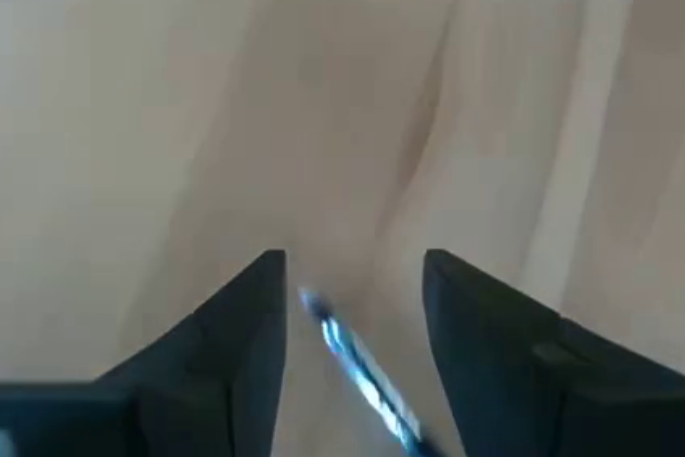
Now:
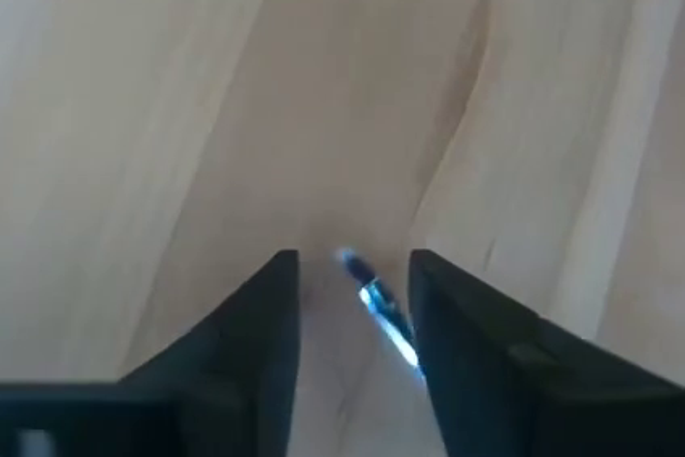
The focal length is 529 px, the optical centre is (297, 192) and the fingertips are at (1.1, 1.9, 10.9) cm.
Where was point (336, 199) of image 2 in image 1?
[308, 226]
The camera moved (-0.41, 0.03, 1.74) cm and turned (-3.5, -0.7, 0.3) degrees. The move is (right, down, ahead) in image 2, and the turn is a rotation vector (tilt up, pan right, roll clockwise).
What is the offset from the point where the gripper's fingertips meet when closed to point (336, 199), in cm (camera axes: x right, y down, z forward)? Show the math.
In image 1: (308, 226)
Lens distortion: small
Corrected for the turn = (308, 226) rotated by (3.5, 0.7, -0.3) degrees = (315, 194)
Shift in x = 315 − 336 = -21 px
Pixels from centre = 315 − 297 = 18 px
Depth = (focal length × move right − pixels from centre × move ahead) / shift = (529 × (-0.41) − 18 × 1.74) / (-21) = (-216.89 − 31.32) / (-21) = -248.21 / (-21) = 11.8 cm
Right of the camera = (x − centre x) × depth / focal length = (336 − 297) × 11.8 / 529 = 0.9 cm
Down from the camera = (y − centre y) × depth / focal length = (199 − 192) × 11.8 / 529 = 0.2 cm
Offset = (right, down, depth) − fingertips = (0.9, 0.2, 11.8) − (1.1, 1.9, 10.9) = (-0.2, -1.7, 0.9) cm
Would closing now pinch that exact spot? maybe
